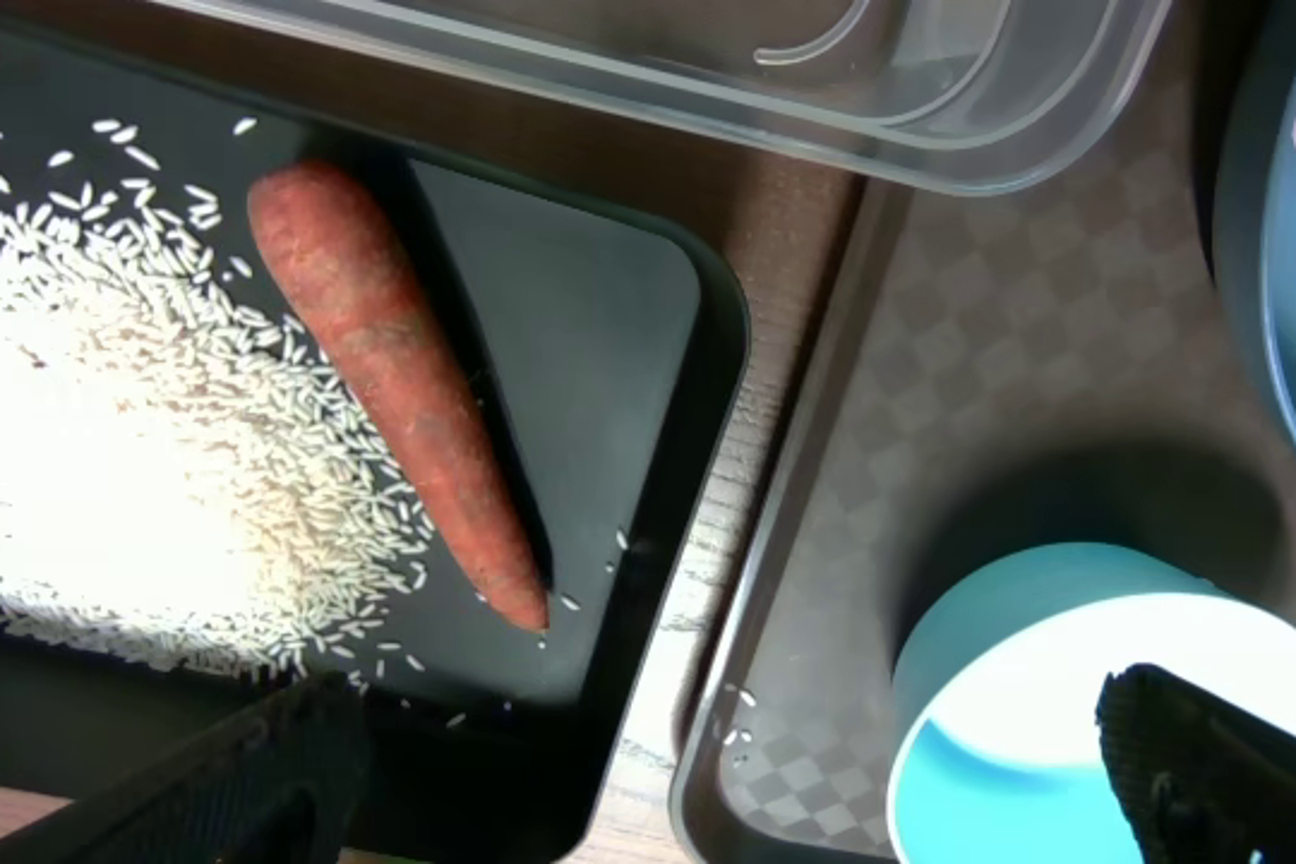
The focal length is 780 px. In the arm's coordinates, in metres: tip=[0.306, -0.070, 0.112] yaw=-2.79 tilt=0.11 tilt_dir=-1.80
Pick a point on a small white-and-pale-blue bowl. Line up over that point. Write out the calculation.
Small white-and-pale-blue bowl: at (1076, 610)
Going straight down, the gripper lands at: (699, 415)
Error right in the picture ≈ 0.087 m
Error up in the picture ≈ -0.037 m
Picture right, in the arm's axes = (cos(yaw), sin(yaw)) = (cos(-2.79), sin(-2.79)) = (-0.939, -0.344)
Picture up, in the arm's axes = (-sin(yaw), cos(yaw)) = (0.344, -0.939)
Move = error right × picture right + error up × picture up = 0.087 × (-0.939, -0.344) + (-0.037) × (0.344, -0.939) = (-0.094, 0.005) m
New position = tip + move = (0.306, -0.070) + (-0.094, 0.005) = (0.212, -0.065) m
Distance to move = √((-0.094)² + 0.005²) = 0.094 m
Lined up to begin with (within 0.02 m)? 0.094 ≥ 0.02, so no
